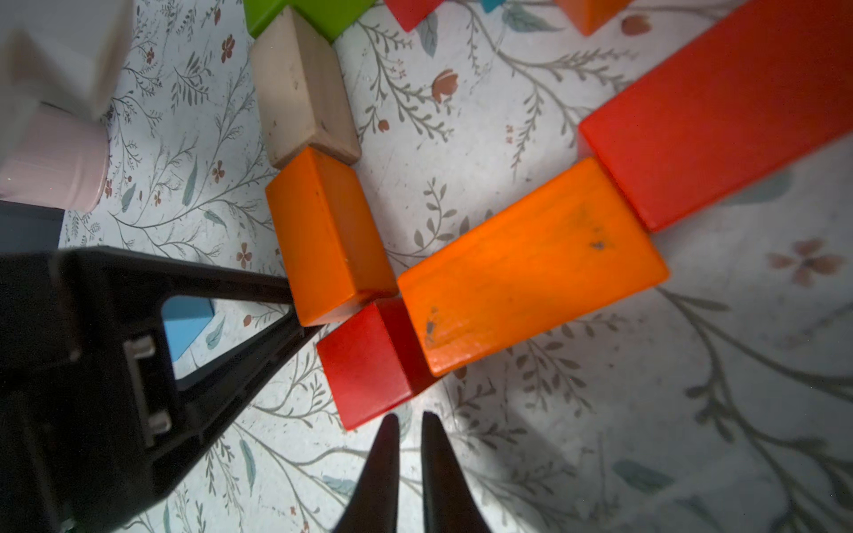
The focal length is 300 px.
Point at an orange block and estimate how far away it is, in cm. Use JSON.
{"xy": [322, 235], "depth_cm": 10.8}
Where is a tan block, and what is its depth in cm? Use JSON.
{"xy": [299, 88], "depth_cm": 11.9}
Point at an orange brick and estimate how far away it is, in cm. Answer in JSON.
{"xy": [530, 262], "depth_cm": 7.3}
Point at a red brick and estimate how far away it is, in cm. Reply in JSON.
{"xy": [720, 111], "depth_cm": 5.8}
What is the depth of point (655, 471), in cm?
8.1
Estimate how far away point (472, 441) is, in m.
0.106
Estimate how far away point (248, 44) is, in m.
0.191
